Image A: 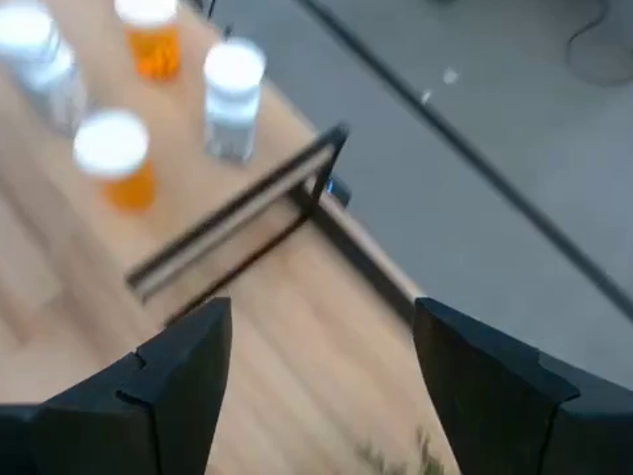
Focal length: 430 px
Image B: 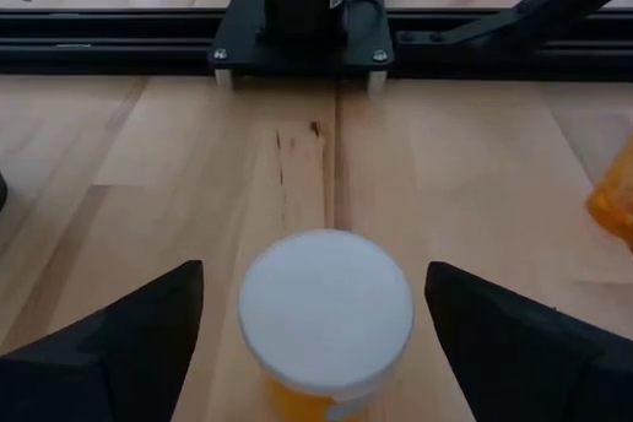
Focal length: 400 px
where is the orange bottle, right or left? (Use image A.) left
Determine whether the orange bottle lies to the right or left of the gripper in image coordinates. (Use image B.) right
